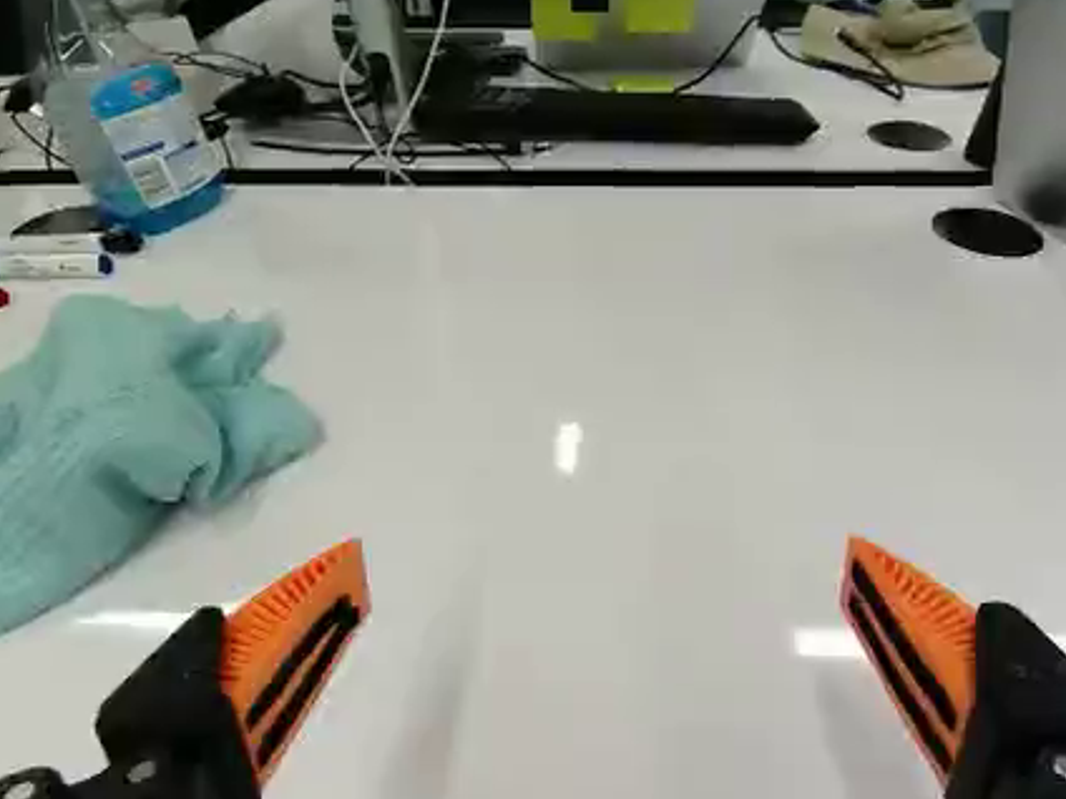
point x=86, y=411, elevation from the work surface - 5.2 centimetres.
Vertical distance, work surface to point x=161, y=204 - 2.1 centimetres.
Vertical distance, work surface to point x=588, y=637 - 0.0 centimetres.
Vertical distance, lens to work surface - 22.9 centimetres.
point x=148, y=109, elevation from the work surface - 9.1 centimetres.
